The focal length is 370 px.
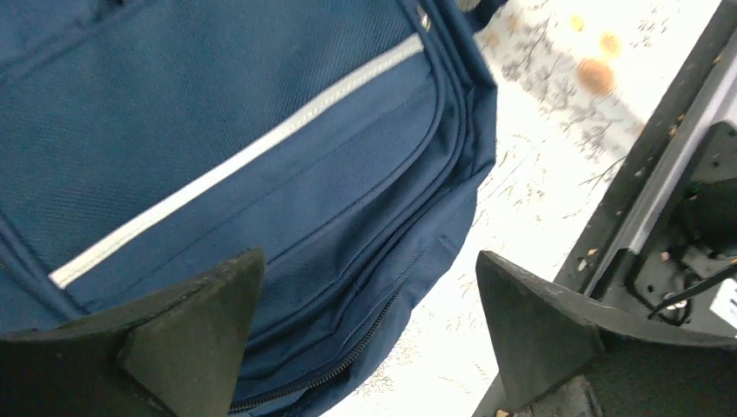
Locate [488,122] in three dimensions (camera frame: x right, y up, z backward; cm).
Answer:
(6.8, 5.3, -21.7)

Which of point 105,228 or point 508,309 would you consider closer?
point 508,309

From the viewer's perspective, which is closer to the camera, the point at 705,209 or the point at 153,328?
the point at 153,328

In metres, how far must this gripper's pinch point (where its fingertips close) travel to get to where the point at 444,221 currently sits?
0.077

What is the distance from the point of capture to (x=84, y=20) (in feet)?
0.660

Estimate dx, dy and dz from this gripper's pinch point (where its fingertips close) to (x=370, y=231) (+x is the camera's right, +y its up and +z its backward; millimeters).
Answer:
(2, 8, -58)

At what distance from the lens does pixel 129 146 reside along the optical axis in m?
0.197

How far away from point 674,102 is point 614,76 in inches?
2.84

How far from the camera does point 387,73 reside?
0.684 ft

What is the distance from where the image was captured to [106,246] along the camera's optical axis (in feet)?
0.616

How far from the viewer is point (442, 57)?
0.712ft

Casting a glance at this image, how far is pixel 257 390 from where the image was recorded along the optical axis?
19.5 centimetres

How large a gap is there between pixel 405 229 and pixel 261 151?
9.0cm

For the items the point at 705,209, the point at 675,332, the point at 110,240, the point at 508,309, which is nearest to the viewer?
the point at 675,332

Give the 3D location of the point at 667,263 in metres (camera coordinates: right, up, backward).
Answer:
(0.247, -0.043, -0.308)

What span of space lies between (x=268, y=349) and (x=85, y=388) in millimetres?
154

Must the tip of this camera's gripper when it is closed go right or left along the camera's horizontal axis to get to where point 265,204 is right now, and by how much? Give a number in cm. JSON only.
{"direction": "left", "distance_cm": 5.4}

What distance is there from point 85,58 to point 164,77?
4.3 cm

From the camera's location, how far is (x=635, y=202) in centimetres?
33.8

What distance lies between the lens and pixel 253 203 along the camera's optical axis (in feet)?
0.650

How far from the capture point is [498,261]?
125mm

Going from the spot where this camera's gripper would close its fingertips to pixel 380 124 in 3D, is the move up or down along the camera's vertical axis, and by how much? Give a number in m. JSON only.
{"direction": "up", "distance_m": 0.067}

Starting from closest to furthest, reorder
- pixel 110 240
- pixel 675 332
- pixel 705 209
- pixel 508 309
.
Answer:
pixel 675 332 → pixel 508 309 → pixel 110 240 → pixel 705 209

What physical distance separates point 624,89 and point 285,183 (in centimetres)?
33.3

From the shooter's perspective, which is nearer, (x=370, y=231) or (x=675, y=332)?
(x=675, y=332)

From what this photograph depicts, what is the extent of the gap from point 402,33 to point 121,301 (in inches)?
8.16

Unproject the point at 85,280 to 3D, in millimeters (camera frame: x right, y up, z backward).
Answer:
(-142, -34, -185)
